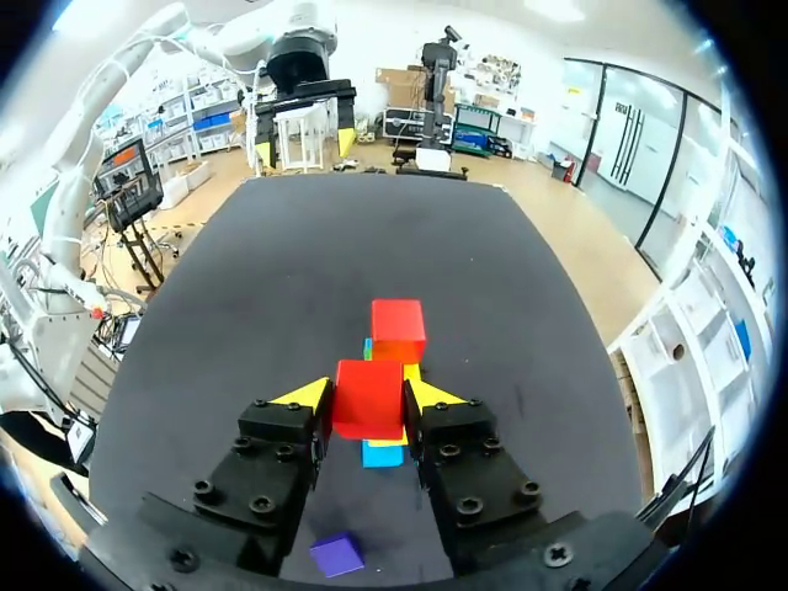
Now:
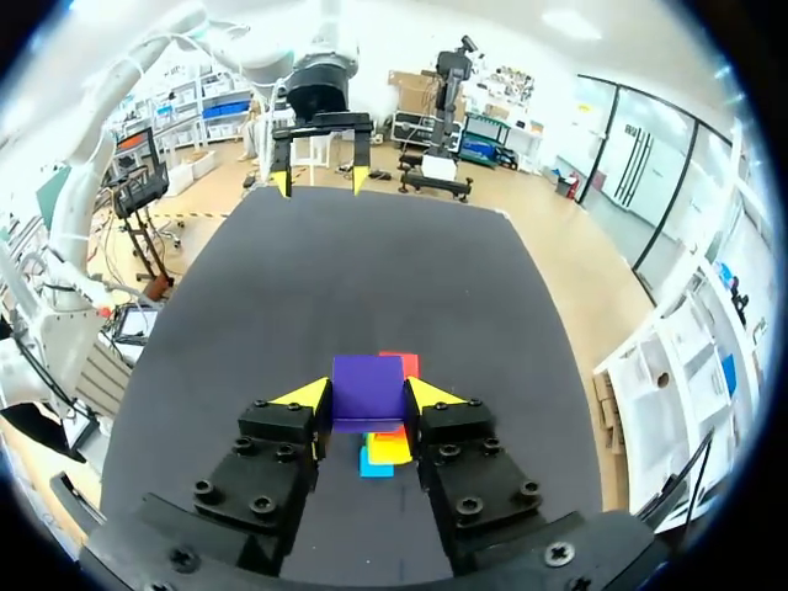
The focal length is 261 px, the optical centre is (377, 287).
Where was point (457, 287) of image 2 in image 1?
[462, 259]
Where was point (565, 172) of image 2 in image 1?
[560, 157]
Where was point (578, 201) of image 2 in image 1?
[575, 184]
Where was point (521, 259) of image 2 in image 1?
[526, 230]
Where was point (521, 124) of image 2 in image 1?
[512, 112]
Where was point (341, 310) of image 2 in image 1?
[338, 289]
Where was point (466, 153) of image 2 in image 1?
[459, 144]
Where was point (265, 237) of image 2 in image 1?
[256, 225]
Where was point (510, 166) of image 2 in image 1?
[504, 155]
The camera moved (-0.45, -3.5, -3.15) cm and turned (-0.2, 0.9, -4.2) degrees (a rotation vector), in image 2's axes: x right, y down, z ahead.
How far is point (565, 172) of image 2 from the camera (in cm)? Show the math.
Same point in image 1: (560, 157)
Lens distortion: too large to triangulate
Depth ≈ 341.3 cm
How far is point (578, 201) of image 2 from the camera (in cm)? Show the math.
Same point in image 1: (575, 184)
Lens distortion: too large to triangulate
Depth ≈ 320.8 cm
